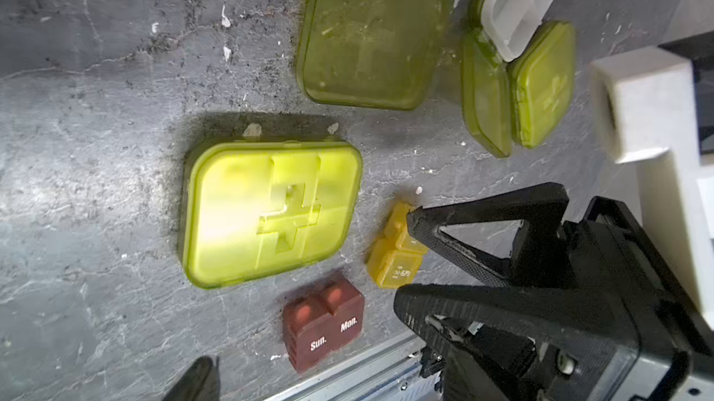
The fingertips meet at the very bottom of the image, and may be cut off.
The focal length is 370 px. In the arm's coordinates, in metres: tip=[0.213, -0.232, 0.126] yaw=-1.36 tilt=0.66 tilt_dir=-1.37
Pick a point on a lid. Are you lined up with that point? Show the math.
Lid: at (271, 195)
Where the gripper would land if it went straight down: (196, 209)
Error right in the picture: about 0.036 m
Error up in the picture: about -0.006 m, ignoring height (the point only appears above the landing spot because of the viewpoint)
Picture right, in the arm's axes = (cos(yaw), sin(yaw)) = (cos(-1.36), sin(-1.36)) = (0.209, -0.978)
Picture up, in the arm's axes = (-sin(yaw), cos(yaw)) = (0.978, 0.209)
Move = error right * picture right + error up * picture up = 0.036 * (0.209, -0.978) + (-0.006) * (0.978, 0.209) = (0.002, -0.036) m
New position = tip + move = (0.213, -0.232) + (0.002, -0.036) = (0.215, -0.268) m
Length of the move = sqrt(0.002^2 + (-0.036)^2) = 0.036 m
Lined up (within 0.02 m)? 0.036 >= 0.02, so no
